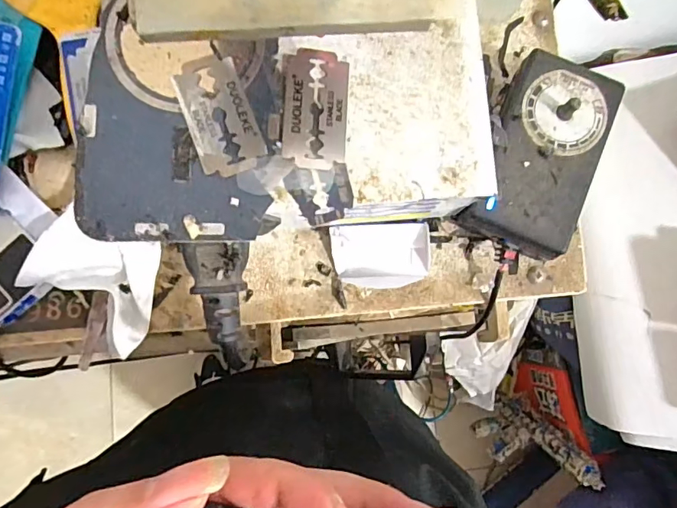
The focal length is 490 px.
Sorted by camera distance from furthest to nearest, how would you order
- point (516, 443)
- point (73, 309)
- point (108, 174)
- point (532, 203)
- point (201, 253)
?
point (516, 443)
point (73, 309)
point (532, 203)
point (201, 253)
point (108, 174)

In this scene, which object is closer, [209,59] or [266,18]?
[266,18]

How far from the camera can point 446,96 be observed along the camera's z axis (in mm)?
175

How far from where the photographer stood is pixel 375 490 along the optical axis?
0.172m

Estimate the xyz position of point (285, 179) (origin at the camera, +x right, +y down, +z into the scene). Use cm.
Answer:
(-1.8, -2.6, 17.1)

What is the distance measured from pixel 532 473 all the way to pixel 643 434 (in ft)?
1.727

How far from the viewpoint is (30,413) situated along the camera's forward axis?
48.97 inches

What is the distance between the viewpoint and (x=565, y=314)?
2.658 ft

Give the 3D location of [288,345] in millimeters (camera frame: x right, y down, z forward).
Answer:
(-31, 57, 312)

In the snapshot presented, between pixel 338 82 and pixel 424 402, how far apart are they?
1.176m

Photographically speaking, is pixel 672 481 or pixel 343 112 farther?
pixel 672 481

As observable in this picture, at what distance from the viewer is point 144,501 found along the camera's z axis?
132 mm

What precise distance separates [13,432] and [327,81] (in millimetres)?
1404

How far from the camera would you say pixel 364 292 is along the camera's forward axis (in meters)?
0.246

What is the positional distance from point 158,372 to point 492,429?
32.53 inches

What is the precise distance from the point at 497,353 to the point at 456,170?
762 mm

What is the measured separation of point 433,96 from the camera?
17.5 cm

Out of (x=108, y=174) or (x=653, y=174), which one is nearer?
(x=108, y=174)

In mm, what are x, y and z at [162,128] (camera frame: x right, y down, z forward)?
(-59, -43, 173)

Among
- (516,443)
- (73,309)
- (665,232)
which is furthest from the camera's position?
(516,443)

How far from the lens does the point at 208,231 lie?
168 millimetres

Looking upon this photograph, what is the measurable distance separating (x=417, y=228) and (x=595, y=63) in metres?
0.693

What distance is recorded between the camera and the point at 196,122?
172 mm
